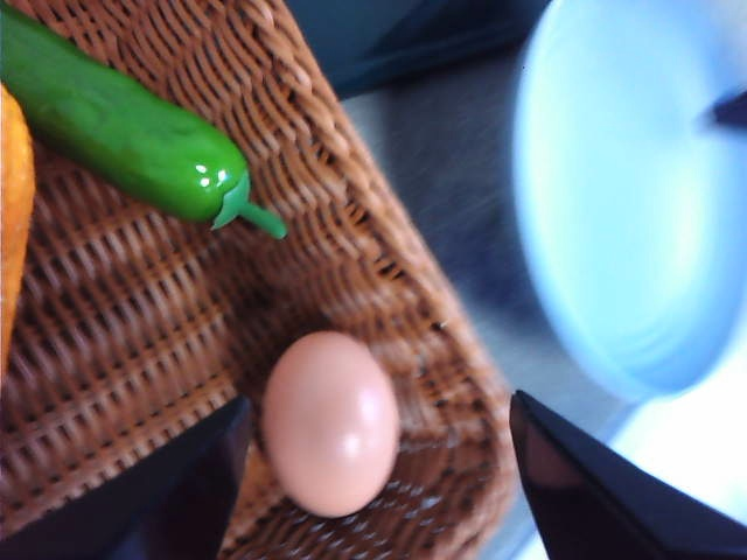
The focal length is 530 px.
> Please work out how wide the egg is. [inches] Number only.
1.8
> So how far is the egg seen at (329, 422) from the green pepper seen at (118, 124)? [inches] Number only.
4.3
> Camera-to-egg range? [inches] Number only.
6.4
